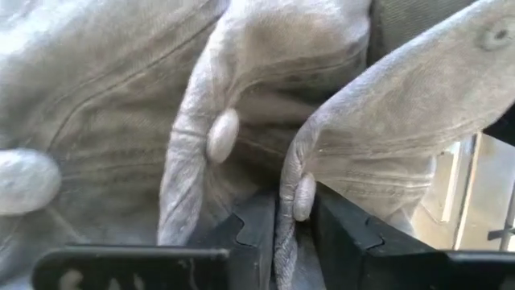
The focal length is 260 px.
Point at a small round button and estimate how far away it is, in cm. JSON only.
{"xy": [305, 196], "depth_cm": 8.7}
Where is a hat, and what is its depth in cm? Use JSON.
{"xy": [121, 97], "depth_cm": 8.2}
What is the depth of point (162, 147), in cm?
9.1
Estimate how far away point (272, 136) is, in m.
0.100
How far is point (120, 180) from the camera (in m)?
0.090
